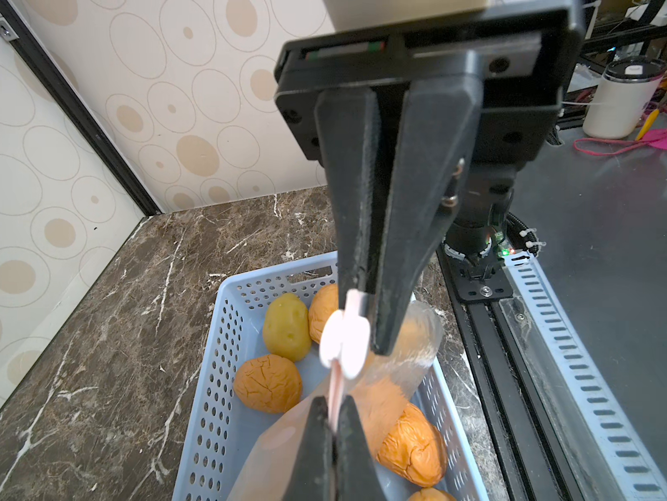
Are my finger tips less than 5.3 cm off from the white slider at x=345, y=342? Yes.
